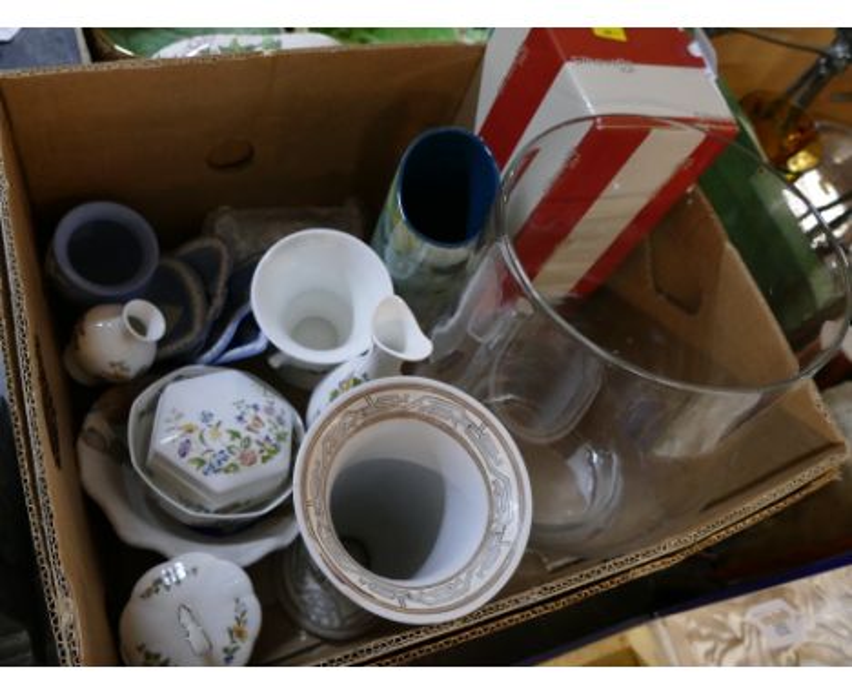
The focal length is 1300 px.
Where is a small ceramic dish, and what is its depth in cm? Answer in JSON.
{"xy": [139, 503], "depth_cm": 81.9}
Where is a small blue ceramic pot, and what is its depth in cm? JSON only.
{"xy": [436, 215], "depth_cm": 88.7}
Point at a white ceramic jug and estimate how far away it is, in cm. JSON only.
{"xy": [377, 358], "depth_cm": 78.8}
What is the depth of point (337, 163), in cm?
95.9
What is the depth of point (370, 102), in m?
0.913
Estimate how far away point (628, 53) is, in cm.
85.4
